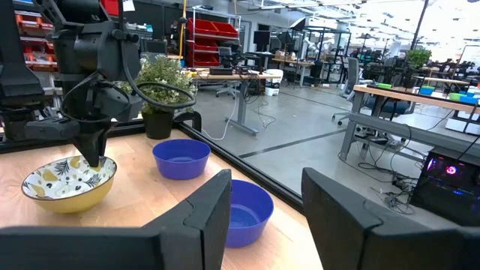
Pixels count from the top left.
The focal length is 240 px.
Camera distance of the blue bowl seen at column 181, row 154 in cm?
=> 56.2 cm or so.
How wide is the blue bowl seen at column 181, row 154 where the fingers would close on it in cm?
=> roughly 10.2 cm
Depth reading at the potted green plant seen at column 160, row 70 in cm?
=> The potted green plant seen at column 160, row 70 sits about 58.6 cm away.
